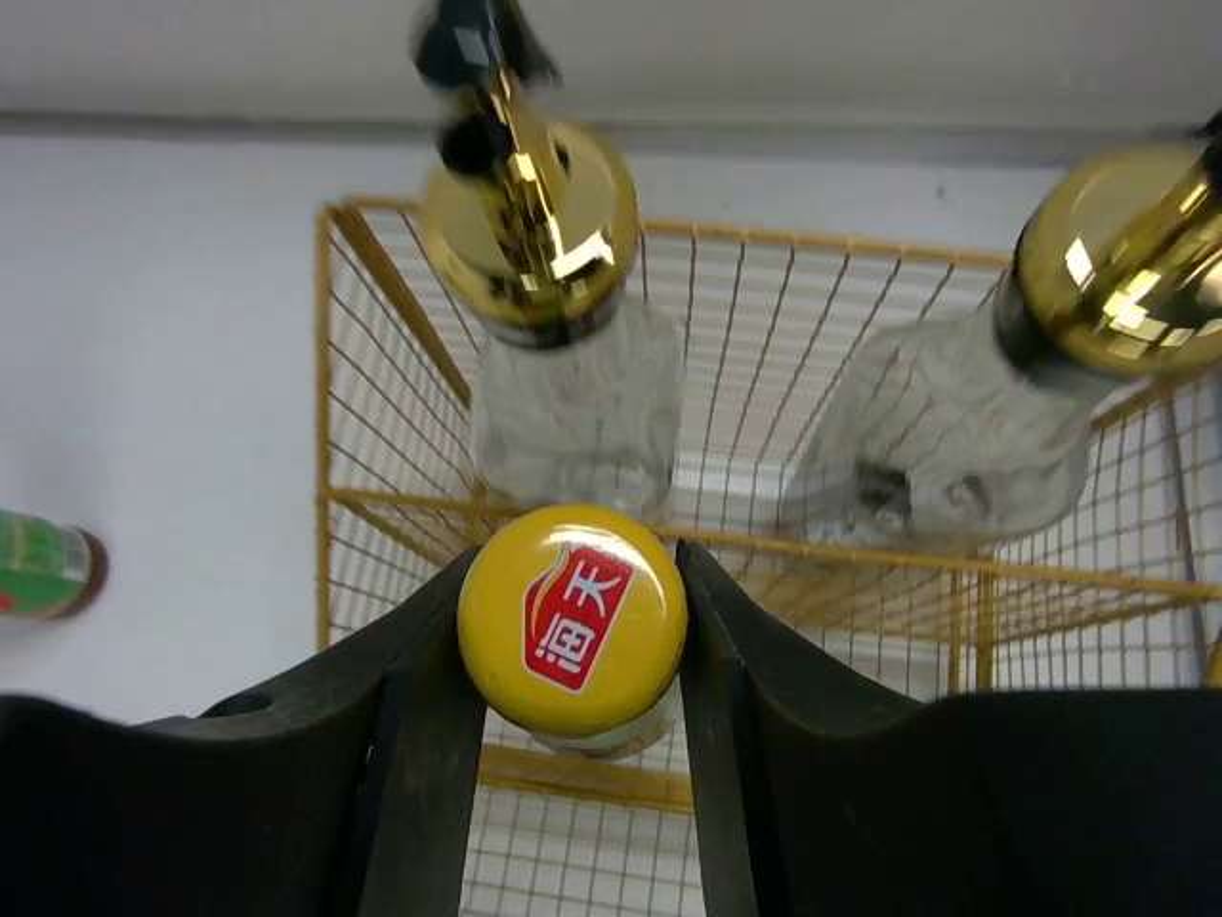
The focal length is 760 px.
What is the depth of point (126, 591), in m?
0.422
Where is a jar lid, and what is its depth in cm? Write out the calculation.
Location: (569, 602)
Opposite edges: (572, 507), (572, 736)
Size in the image = 736 - 507 = 229 px
Actual size ≈ 3.2 cm
Distance from the camera = focal length × actual size / size in the image = 760 × 3.2 / 229 = 10.6 cm
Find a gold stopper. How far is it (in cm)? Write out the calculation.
Location: (1117, 249)
Opposite edges: (1118, 151), (1118, 375)
Size in the image = 375 - 151 = 224 px
Actual size ≈ 3.4 cm
Distance from the camera = focal length × actual size / size in the image = 760 × 3.4 / 224 = 11.5 cm
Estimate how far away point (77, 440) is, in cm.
45.0
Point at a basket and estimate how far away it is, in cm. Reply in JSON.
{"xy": [396, 514], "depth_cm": 24.1}
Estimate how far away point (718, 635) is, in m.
0.097
